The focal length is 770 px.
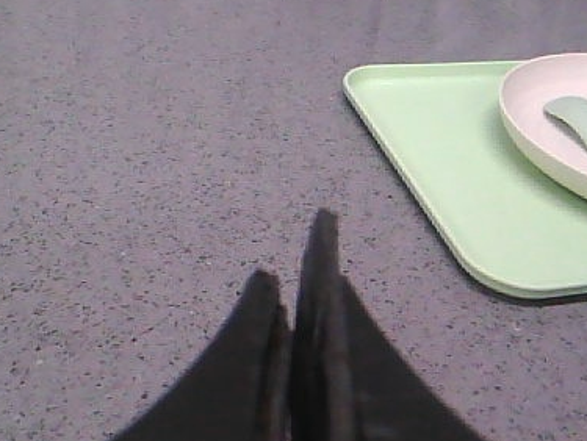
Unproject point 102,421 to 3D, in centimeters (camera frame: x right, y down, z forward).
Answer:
(-7.6, 8.0, 31.9)

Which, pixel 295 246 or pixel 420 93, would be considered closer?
pixel 295 246

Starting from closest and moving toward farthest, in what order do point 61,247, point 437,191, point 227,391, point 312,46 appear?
point 227,391 → point 61,247 → point 437,191 → point 312,46

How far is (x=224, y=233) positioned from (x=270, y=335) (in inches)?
12.74

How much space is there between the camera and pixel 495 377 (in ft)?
1.163

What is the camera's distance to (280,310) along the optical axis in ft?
0.383

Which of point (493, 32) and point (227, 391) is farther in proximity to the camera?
point (493, 32)

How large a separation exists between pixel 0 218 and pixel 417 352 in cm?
23.2

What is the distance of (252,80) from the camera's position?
1.919ft

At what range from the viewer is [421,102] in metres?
0.570

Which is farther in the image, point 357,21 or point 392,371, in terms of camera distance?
point 357,21

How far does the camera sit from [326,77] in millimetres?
601

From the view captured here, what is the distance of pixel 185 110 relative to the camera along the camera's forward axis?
53.9 cm

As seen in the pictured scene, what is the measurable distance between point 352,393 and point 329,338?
0.048 feet

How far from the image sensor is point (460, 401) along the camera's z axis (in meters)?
0.342

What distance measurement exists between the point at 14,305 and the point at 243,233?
0.402 feet

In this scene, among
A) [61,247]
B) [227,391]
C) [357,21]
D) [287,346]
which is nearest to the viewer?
[227,391]

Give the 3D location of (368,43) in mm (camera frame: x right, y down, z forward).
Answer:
(66, -157, 667)

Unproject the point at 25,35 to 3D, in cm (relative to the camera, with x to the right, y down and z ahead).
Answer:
(-21.7, -15.0, 61.8)

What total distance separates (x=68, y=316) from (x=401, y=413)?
30.8 cm

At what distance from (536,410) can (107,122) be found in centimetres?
32.3

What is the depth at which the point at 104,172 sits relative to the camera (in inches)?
18.29

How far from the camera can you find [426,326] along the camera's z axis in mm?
378
